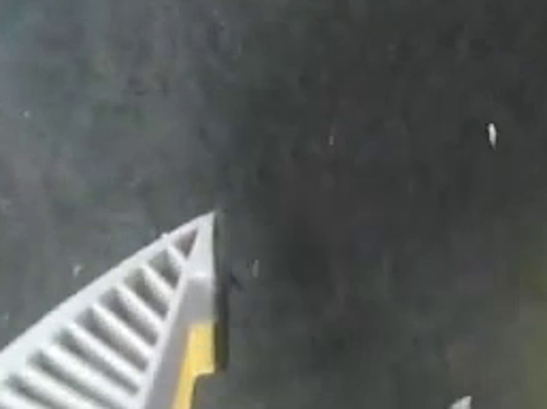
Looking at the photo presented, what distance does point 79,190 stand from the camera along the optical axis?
0.450ft

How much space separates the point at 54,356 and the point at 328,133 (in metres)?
0.05

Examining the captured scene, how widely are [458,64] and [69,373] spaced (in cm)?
6.5

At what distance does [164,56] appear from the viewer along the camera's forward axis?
0.13 meters

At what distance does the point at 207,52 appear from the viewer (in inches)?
5.18

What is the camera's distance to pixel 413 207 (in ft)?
0.45

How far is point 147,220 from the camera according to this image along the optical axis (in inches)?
5.43

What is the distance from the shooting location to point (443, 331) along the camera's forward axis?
0.14m

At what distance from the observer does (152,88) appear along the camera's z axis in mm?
133

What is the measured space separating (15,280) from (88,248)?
0.01 meters

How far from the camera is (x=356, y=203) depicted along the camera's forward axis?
13.6 cm

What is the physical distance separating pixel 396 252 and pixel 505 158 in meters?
0.02

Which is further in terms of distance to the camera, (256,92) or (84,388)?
(256,92)

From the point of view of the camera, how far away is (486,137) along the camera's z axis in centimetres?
13.3

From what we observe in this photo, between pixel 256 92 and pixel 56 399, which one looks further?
pixel 256 92

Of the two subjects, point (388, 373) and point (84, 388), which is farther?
point (388, 373)

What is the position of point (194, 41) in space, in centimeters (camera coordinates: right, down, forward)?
(-1.1, -2.2, 13.1)

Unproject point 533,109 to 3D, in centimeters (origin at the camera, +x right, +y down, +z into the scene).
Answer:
(3.6, -1.3, 13.1)

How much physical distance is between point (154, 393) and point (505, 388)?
0.06m

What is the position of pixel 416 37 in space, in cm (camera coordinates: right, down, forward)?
(1.9, -2.3, 13.0)

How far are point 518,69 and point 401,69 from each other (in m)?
0.02
